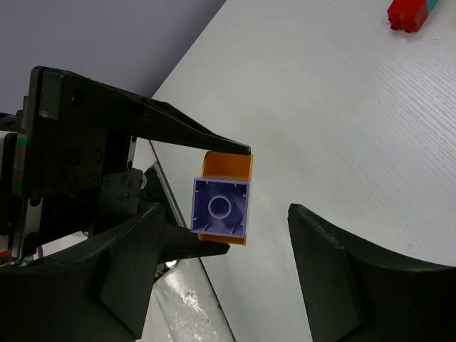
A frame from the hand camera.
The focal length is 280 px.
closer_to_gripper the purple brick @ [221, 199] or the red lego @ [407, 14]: the purple brick
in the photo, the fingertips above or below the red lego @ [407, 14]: below
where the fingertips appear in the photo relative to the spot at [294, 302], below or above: above
